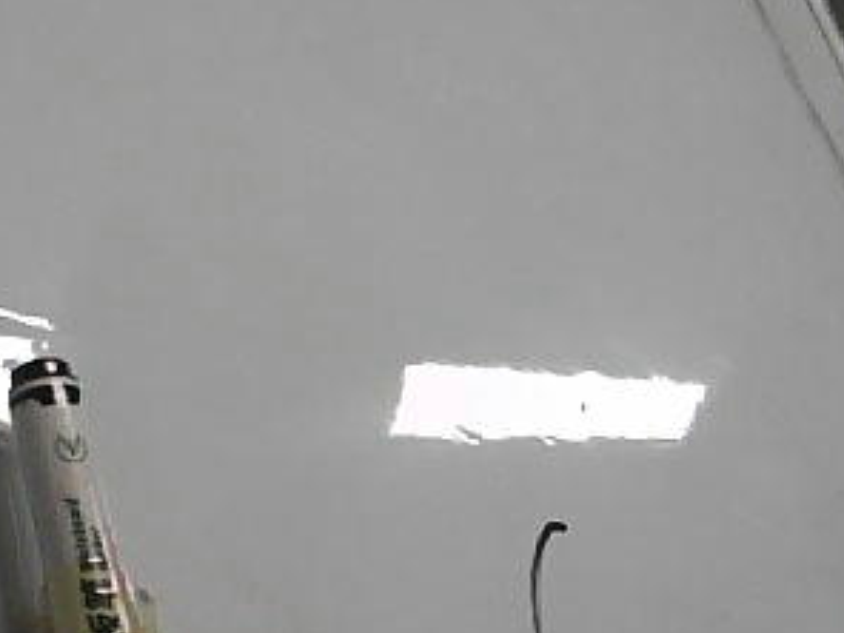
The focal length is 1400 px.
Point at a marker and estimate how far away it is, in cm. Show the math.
Position in the image: (95, 623)
Edges: (51, 628), (137, 610)
Span in pixels = sqrt((137 - 51)**2 + (628 - 610)**2) = 88 px
True span ~ 1.7 cm
Distance = focal length * true span / span in pixels = 1400 * 1.7 / 88 = 27.0 cm
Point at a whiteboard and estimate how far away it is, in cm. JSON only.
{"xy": [406, 124], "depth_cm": 45.7}
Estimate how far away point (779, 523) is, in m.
0.473
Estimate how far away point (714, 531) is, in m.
0.445
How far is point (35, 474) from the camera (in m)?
0.286
